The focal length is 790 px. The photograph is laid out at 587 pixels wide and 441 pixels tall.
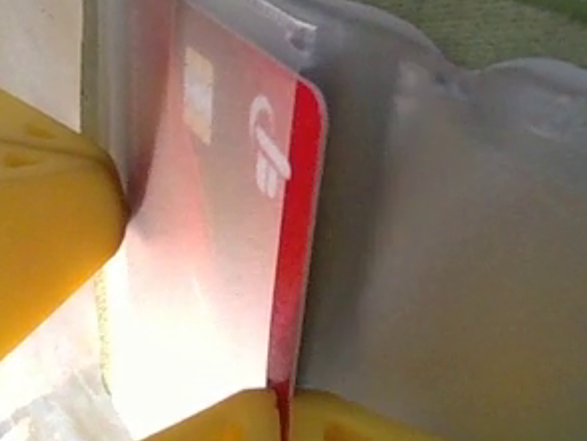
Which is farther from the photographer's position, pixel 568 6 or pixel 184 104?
pixel 184 104

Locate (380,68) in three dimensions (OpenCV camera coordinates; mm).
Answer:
(10, -17, 86)

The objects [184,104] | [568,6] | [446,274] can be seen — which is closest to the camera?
[568,6]

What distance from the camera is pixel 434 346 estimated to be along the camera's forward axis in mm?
94

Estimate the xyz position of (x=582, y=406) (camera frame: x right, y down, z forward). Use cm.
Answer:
(2.9, 1.8, 8.1)

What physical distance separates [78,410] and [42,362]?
0.02 m

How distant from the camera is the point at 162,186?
4.90 inches

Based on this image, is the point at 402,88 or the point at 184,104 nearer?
the point at 402,88

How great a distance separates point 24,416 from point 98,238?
13.3 centimetres

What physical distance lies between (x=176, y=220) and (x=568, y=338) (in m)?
0.07

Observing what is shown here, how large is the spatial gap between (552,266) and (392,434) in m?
0.02

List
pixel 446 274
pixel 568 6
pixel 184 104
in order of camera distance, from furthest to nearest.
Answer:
pixel 184 104, pixel 446 274, pixel 568 6

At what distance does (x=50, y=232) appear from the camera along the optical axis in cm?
11.6

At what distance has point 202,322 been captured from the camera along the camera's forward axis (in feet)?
0.42

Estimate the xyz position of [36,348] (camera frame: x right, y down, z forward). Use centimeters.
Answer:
(-6.7, 3.3, 20.9)

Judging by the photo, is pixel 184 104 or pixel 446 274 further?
pixel 184 104

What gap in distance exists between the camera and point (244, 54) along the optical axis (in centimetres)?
9.8

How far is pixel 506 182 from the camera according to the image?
0.08 metres

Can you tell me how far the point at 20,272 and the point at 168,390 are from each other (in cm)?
4.3

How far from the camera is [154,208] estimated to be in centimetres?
12.9

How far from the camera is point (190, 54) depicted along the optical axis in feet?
0.35

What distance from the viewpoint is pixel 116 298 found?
153mm

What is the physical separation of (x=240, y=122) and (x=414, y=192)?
26 millimetres
